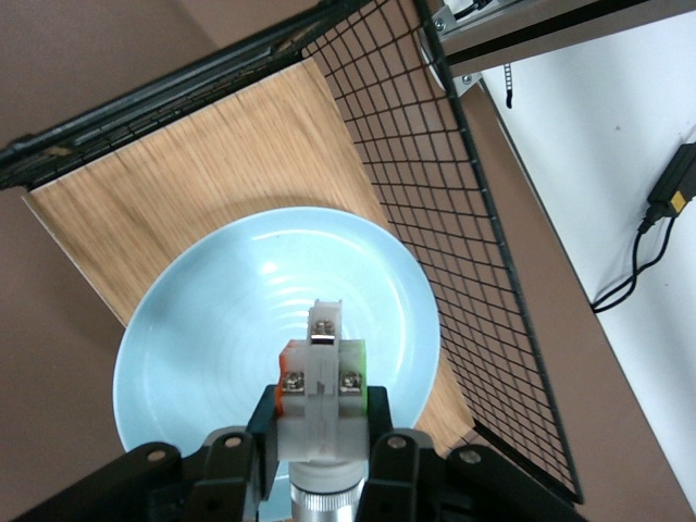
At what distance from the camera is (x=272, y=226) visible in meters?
0.220

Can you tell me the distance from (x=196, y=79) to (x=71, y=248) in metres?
0.113

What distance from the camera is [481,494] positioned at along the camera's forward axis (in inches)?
3.86

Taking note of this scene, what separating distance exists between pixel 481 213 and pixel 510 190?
1.179ft

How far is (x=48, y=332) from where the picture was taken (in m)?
0.334

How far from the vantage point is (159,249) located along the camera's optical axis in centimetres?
20.8

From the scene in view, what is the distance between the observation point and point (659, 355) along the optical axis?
73.2 cm

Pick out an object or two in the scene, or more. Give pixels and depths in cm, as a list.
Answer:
- whitish-grey button (322, 382): 14.0 cm
- plate (218, 325): 22.3 cm

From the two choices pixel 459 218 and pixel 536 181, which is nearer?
pixel 459 218

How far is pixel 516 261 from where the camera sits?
1.756ft

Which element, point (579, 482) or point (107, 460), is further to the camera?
point (107, 460)

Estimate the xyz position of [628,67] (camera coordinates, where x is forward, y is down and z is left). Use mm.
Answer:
(554, -262, -367)

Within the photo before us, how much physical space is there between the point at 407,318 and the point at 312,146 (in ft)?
0.383

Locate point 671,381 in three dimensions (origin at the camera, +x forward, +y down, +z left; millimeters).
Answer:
(767, 212, -588)

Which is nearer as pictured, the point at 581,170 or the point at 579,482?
the point at 579,482

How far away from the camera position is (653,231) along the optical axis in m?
0.650

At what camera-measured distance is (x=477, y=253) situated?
20.0 cm

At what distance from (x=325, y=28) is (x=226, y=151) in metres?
0.080
